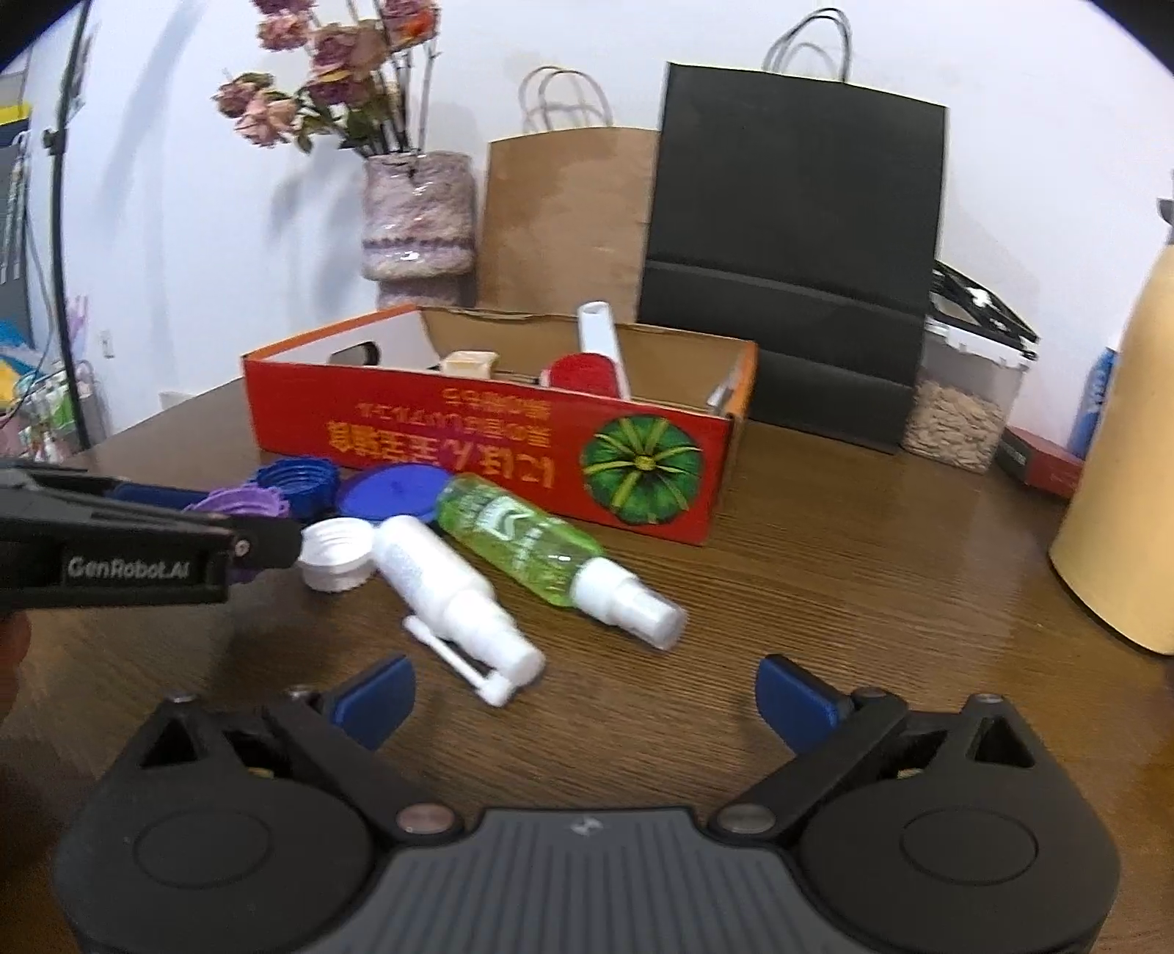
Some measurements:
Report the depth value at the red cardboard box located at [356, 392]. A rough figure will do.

The red cardboard box located at [356, 392] sits about 29 centimeters away.

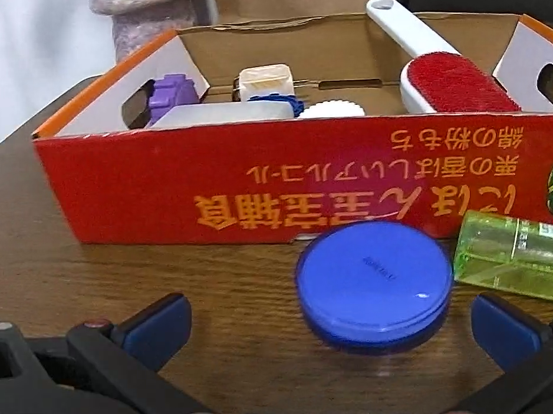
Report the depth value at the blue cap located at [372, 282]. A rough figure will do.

The blue cap located at [372, 282] sits about 18 centimeters away.

